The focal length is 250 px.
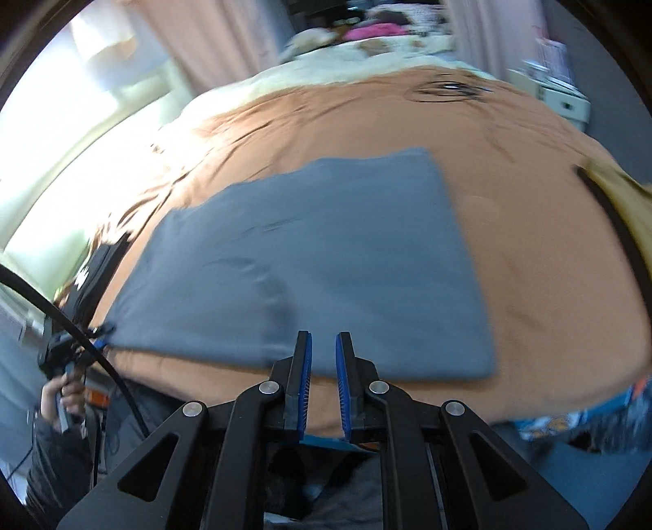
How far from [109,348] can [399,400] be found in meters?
0.45

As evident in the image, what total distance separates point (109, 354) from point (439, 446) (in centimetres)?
46.1

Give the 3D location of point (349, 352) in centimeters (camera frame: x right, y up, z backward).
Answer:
(1.0, -3.0, -10.0)

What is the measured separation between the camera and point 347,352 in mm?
99

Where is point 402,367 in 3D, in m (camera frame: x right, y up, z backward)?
(0.060, -0.069, -0.185)

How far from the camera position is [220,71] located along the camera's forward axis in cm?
122.3

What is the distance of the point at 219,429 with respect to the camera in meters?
0.06

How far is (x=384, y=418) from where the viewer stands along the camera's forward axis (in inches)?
2.63

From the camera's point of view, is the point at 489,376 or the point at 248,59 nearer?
the point at 489,376

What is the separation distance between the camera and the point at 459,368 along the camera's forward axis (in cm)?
17.3

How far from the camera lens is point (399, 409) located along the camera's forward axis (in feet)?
0.22

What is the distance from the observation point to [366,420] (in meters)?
0.07

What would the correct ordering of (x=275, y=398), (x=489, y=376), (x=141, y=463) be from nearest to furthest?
(x=141, y=463), (x=275, y=398), (x=489, y=376)

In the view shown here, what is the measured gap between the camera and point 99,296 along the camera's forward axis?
1.476ft

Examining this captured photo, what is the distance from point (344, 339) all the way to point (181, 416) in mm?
71

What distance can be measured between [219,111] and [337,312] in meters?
1.17

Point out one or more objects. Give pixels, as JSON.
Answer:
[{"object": "grey garment", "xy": [309, 265]}, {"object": "dark band", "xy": [617, 223]}]

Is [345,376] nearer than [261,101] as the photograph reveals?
Yes
